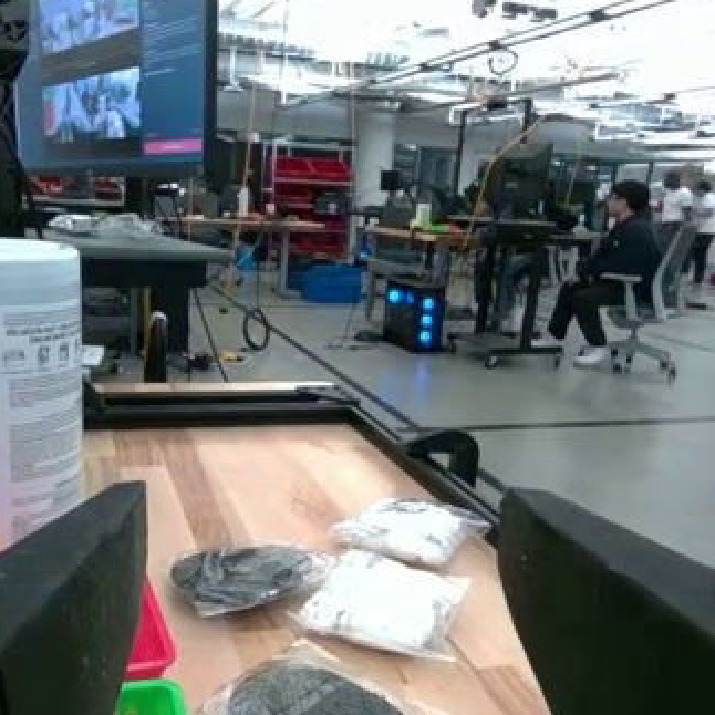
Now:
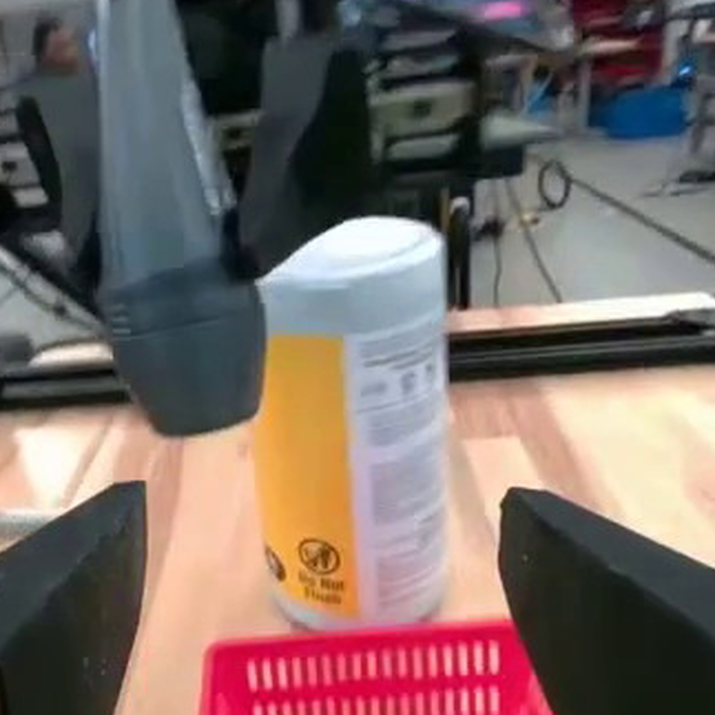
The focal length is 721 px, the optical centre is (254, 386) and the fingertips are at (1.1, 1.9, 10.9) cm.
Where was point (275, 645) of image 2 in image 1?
out of view
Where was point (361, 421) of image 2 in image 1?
[2, 383]
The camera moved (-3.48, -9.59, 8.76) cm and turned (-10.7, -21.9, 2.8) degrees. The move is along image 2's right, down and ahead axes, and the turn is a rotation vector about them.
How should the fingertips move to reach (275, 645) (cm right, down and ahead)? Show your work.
Match in image 1: out of view, so can't triangulate
Estimated depth ≈ 33.5 cm
Right of the camera = (x − centre x) × depth / focal length = (275 − 254) × 33.5 / 721 = 1.0 cm
Down from the camera = (y − centre y) × depth / focal length = (645 − 386) × 33.5 / 721 = 12.0 cm
Offset = (right, down, depth) − fingertips = (1.0, 12.0, 33.5) − (1.1, 1.9, 10.9) = (-0.1, 10.1, 22.6) cm
Would the fingertips close on that exact spot? no
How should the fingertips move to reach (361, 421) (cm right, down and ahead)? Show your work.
Match in image 1: (2, 383)
Lens distortion: small
Corrected for the turn = (2, 383) rotated by (10.7, 21.9, -2.8) degrees = (283, 254)
Parallax in y = 254 − 421 = -167 px
Pixels from centre = 254 − 386 = -132 px
Depth = (focal length × move down − pixels from centre × move ahead) / parallax = (721 × (-9.59) − (-132) × 8.76) / (-167) = (-6914.39 − (-1156.32)) / (-167) = -5758.07 / (-167) = 34.5 cm
Right of the camera = (x − centre x) × depth / focal length = (361 − 254) × 34.5 / 721 = 5.1 cm
Down from the camera = (y − centre y) × depth / focal length = (421 − 386) × 34.5 / 721 = 1.7 cm
Offset = (right, down, depth) − fingertips = (5.1, 1.7, 34.5) − (1.1, 1.9, 10.9) = (4.0, -0.2, 23.6) cm
Would the fingertips close on that exact spot? no
